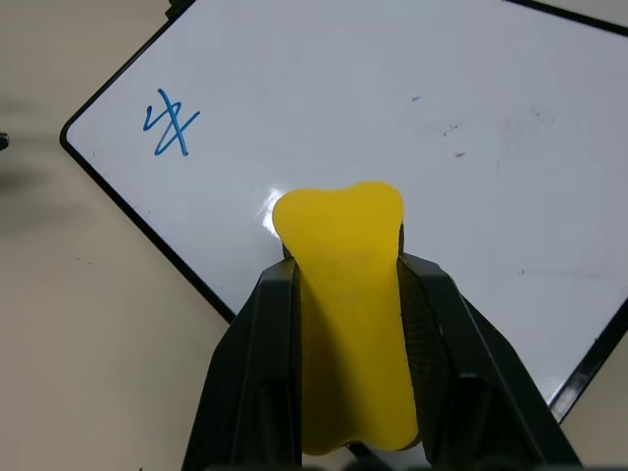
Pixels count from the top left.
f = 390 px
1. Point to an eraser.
column 348, row 314
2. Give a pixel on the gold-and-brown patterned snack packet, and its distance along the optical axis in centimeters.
Not in frame.
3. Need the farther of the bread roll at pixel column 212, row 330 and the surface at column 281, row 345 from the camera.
Not in the image.
